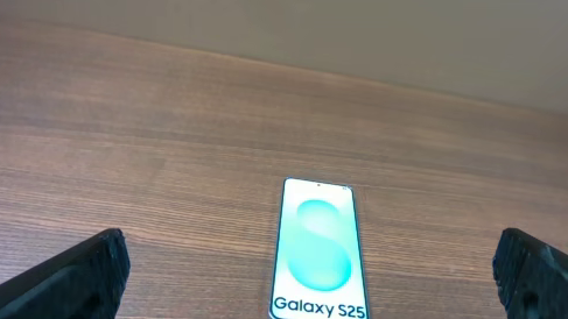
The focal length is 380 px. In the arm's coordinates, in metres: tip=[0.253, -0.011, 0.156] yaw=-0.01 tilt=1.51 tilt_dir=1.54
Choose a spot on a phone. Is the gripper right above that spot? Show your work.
Phone: pixel (320, 296)
Where the gripper would land: below the picture
Gap right in the picture ≈ 0.041 m
Gap up in the picture ≈ 0.101 m
Picture right, in the arm's axes = (cos(yaw), sin(yaw)) = (cos(-0.01), sin(-0.01)) = (1.000, -0.010)
Picture up, in the arm's axes = (-sin(yaw), cos(yaw)) = (0.010, 1.000)
Move = gap right × picture right + gap up × picture up = 0.041 × (1.000, -0.010) + 0.101 × (0.010, 1.000) = (0.042, 0.101) m
Goal = tip + move = (0.253, -0.011) + (0.042, 0.101) = (0.295, 0.090) m
Distance to move = √(0.042² + 0.101²) = 0.109 m
Lined up (within 0.02 m)? 0.109 ≥ 0.02, so no
